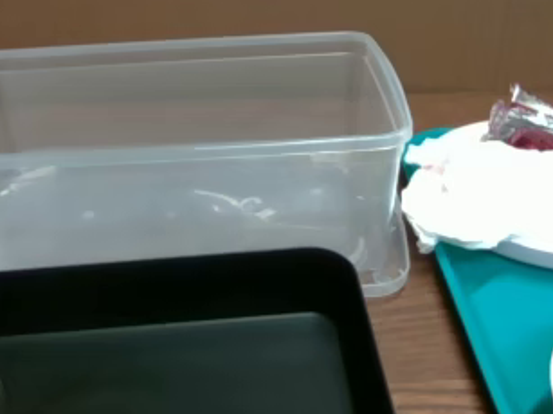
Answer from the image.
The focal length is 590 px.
closer to camera: the spot at [307, 157] or the spot at [530, 224]? -> The spot at [307, 157]
what is distance of the spot at [362, 375] to the camera -> 27.6 centimeters
Tell me the distance from the camera to the spot at [126, 89]. -> 45.8 centimeters
